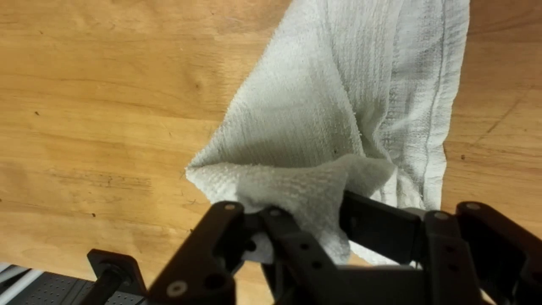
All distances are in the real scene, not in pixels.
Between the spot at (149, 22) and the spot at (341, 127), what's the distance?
6.9 inches

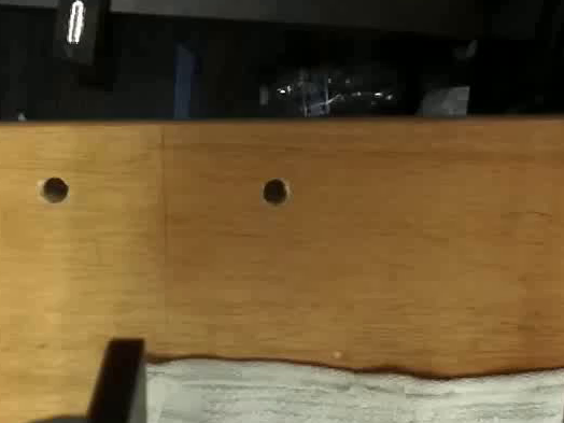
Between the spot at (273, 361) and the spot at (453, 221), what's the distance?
3.3 inches

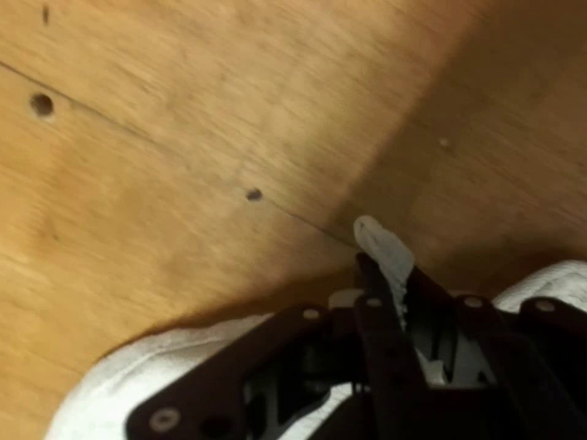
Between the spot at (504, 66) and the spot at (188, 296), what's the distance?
6.1 inches

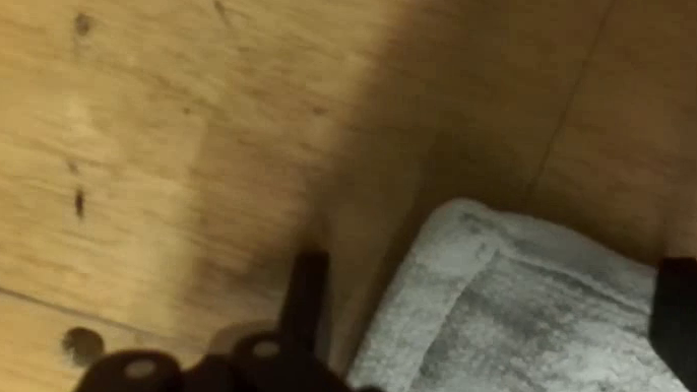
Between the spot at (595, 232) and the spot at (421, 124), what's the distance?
1.7 inches

